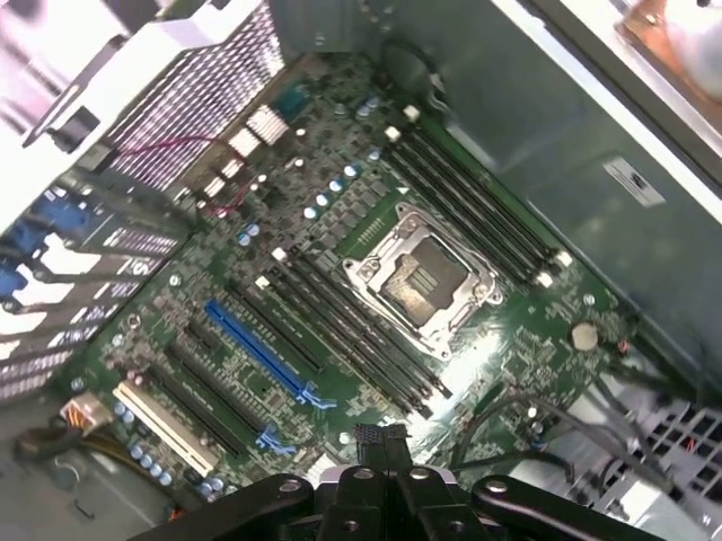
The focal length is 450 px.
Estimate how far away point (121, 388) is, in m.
0.30
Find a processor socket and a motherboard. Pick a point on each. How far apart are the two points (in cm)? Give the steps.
Processor socket: pixel (424, 281), depth ~ 32.0 cm
Motherboard: pixel (359, 281), depth ~ 31.9 cm
Offset across the image ~ 4.7 cm
Depth offset = 32.0 - 31.9 = 0.1 cm
Straight-line distance = sqrt(offset across the image**2 + depth offset**2) = sqrt(4.7**2 + 0.1**2) = 4.7 cm
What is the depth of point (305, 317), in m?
0.32
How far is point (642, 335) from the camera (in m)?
0.34
